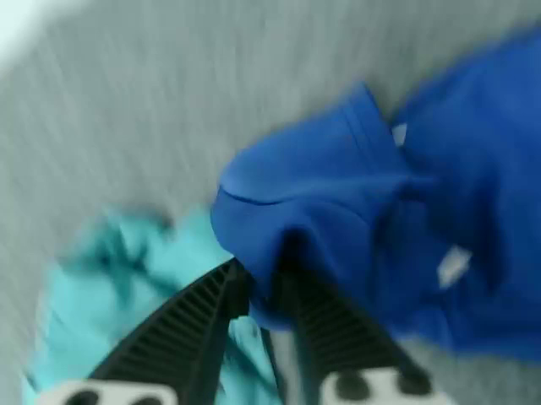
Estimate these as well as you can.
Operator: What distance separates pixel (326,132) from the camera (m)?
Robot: 0.209
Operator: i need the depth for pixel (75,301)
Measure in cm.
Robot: 20.9
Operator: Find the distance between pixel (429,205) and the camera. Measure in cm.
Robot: 19.0
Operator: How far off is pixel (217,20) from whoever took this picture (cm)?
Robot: 27.2
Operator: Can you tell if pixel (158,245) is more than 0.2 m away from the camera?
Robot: yes
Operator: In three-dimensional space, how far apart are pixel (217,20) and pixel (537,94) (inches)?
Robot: 8.0
